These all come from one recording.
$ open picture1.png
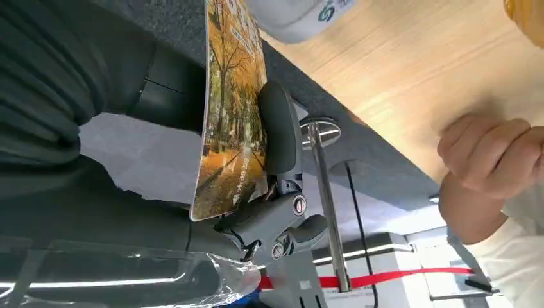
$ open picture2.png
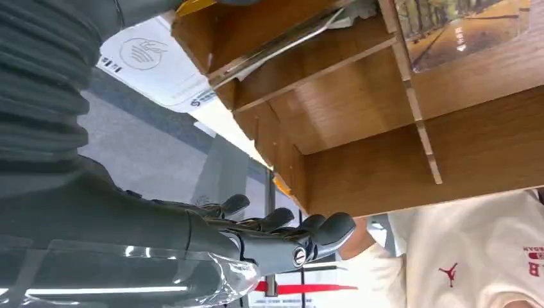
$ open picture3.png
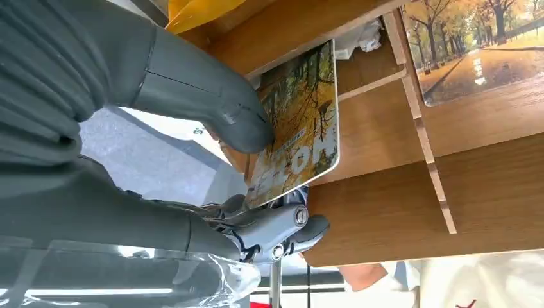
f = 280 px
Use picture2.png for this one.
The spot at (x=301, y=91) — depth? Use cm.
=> The depth of the spot at (x=301, y=91) is 21.3 cm.
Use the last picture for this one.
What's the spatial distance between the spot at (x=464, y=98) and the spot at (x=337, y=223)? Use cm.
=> The distance from the spot at (x=464, y=98) to the spot at (x=337, y=223) is 11.6 cm.
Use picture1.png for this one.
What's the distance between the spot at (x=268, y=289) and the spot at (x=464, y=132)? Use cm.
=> The distance of the spot at (x=268, y=289) from the spot at (x=464, y=132) is about 91.1 cm.
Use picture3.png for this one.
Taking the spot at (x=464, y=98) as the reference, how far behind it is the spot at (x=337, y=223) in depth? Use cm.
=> The spot at (x=337, y=223) sits deeper in the scene than the spot at (x=464, y=98), by 4.8 cm.
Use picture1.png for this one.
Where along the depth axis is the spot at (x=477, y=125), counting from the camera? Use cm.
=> The camera's distance to the spot at (x=477, y=125) comes out to 27.0 cm.
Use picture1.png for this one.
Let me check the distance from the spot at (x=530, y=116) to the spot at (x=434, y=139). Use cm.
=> The estimated distance from the spot at (x=434, y=139) to the spot at (x=530, y=116) is 10.3 cm.
